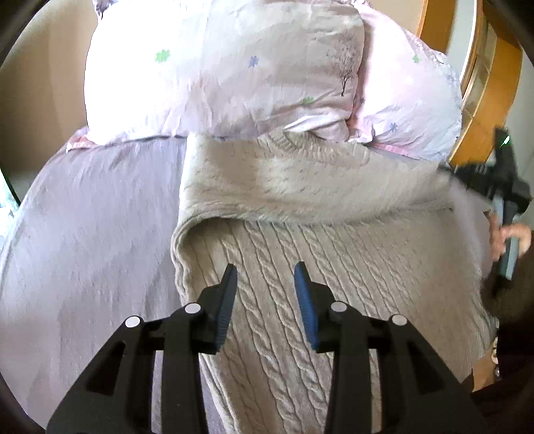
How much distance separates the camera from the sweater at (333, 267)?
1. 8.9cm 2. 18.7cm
2. 18.7cm
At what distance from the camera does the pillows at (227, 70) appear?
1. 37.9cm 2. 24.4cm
2. 24.4cm
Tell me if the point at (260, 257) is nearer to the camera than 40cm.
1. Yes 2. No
1. Yes
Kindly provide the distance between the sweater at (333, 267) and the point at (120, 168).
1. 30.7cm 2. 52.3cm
1. 30.7cm
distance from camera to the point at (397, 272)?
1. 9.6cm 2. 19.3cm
2. 19.3cm
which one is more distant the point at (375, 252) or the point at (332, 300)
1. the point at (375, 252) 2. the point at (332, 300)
1. the point at (375, 252)
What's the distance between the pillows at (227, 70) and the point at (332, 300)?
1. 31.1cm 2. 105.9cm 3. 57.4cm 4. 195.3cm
1. 31.1cm
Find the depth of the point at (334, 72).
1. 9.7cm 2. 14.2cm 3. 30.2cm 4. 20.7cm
3. 30.2cm
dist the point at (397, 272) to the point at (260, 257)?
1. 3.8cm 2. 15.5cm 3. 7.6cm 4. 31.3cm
2. 15.5cm
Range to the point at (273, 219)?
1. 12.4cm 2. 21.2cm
2. 21.2cm
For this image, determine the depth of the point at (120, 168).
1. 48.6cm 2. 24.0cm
2. 24.0cm
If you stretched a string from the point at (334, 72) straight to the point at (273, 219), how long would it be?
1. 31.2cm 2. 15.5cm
1. 31.2cm
